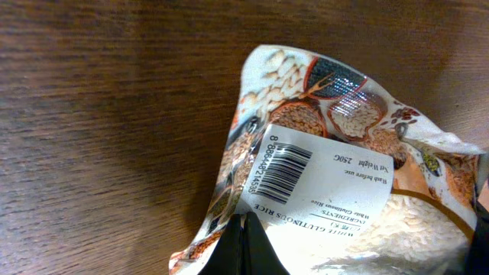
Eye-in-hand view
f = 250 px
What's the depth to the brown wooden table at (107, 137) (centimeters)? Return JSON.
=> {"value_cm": 6.0}
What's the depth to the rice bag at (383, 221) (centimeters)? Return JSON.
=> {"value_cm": 9.5}
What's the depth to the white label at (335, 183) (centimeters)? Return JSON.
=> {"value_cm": 8.8}
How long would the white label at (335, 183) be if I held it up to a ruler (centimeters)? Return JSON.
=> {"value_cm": 5.2}
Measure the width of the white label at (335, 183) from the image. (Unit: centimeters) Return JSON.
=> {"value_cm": 3.4}
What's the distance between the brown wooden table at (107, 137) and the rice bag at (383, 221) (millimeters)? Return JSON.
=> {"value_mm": 99}
